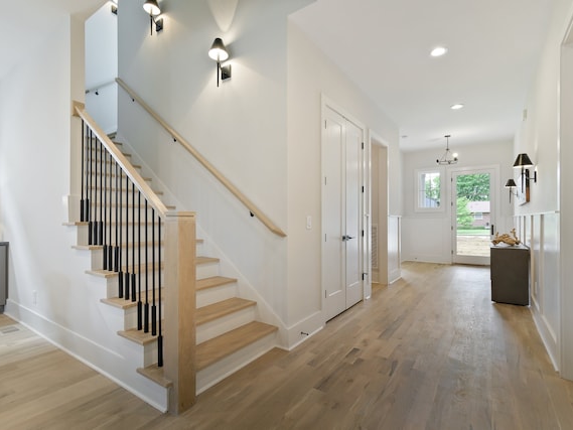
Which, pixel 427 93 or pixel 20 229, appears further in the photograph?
pixel 427 93

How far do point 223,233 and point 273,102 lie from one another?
1.38m

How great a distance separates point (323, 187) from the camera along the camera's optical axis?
128 inches

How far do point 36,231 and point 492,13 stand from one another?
4.75 metres

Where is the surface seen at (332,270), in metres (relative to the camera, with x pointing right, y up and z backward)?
(0.51, -0.62, -3.48)

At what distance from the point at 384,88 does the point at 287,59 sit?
2101 mm

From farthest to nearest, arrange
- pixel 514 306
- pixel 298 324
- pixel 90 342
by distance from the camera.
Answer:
pixel 514 306, pixel 298 324, pixel 90 342

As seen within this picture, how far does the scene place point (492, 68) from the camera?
3.82m

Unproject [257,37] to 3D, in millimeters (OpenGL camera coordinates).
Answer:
(-279, 1665, -2904)

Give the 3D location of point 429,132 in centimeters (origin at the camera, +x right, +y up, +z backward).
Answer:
(298, 173, -664)

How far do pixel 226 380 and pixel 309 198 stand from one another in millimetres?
1717

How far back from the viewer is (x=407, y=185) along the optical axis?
858 centimetres

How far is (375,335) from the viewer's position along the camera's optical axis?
304 centimetres

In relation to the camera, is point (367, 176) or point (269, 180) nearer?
point (269, 180)

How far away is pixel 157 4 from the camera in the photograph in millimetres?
3598

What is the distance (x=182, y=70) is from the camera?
3.53 metres

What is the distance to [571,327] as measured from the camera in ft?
7.48

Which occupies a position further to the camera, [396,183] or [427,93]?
[396,183]

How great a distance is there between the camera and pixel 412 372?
2.35 metres

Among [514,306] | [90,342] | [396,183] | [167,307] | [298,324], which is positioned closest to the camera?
[167,307]

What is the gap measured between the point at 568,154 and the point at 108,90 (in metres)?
6.41

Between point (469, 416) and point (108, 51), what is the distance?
6.58 m

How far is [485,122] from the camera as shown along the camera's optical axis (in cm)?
596
